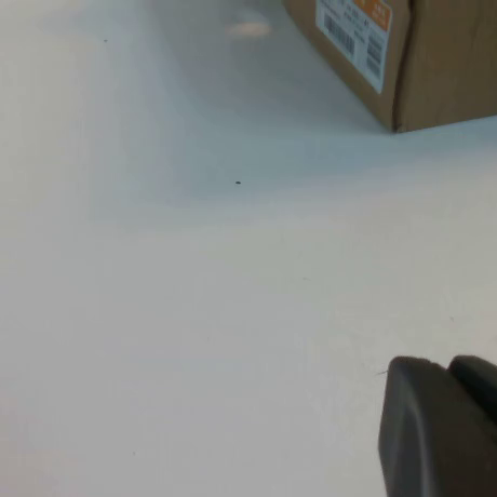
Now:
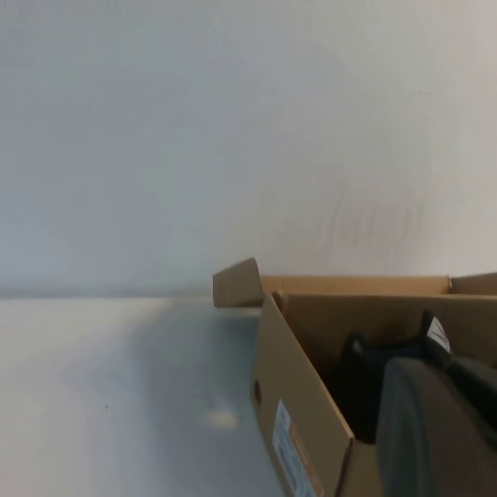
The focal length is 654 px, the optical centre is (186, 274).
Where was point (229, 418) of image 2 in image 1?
[259, 27]
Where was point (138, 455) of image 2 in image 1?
[153, 75]
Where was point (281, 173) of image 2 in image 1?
out of view
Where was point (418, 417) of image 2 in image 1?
on the gripper
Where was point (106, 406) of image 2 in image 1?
[105, 41]
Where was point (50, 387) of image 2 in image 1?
[33, 35]
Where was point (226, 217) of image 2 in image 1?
out of view
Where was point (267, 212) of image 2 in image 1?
out of view
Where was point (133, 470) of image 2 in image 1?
[148, 88]
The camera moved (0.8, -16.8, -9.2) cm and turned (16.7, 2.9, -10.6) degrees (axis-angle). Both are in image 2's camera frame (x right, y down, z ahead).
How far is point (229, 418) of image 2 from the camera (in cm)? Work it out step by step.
Same point in image 1: (259, 27)
Lens distortion: small
Without the rotation = (259, 27) rotated by (-16.7, -2.9, 10.6) degrees = (247, 241)
Shift in y = 241 − 418 = -177 px
Pixels from centre = 241 − 274 = -33 px
Depth = (focal length × move down − pixels from centre × move ahead) ÷ shift = (654 × (-16.8) − (-33) × (-9.2)) ÷ (-177) = (-10987.2 − 303.6) ÷ (-177) = -11290.8 ÷ (-177) = 63.8 cm
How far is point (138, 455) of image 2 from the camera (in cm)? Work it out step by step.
Same point in image 1: (153, 75)
Lens distortion: small
Without the rotation = (153, 75) rotated by (-16.7, -2.9, 10.6) degrees = (140, 265)
Shift in y = 265 − 455 = -190 px
Pixels from centre = 265 − 274 = -9 px
Depth = (focal length × move down − pixels from centre × move ahead) ÷ shift = (654 × (-16.8) − (-9) × (-9.2)) ÷ (-190) = (-10987.2 − 82.8) ÷ (-190) = -11070 ÷ (-190) = 58.3 cm
